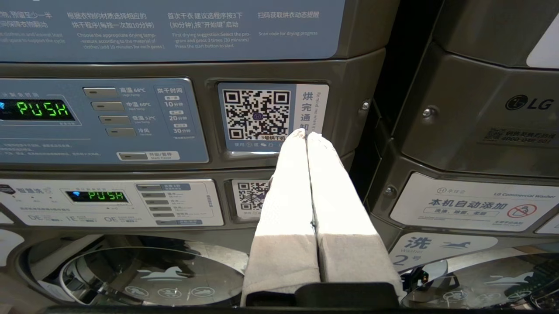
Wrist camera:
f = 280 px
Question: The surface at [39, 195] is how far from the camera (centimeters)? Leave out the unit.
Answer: 35.2

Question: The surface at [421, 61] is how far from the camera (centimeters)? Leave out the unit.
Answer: 28.4

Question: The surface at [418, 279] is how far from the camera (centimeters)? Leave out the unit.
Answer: 58.6

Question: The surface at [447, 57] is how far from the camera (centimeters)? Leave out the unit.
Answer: 25.5

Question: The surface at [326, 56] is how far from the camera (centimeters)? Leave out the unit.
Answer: 23.1

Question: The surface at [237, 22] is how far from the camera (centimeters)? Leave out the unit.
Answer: 20.6

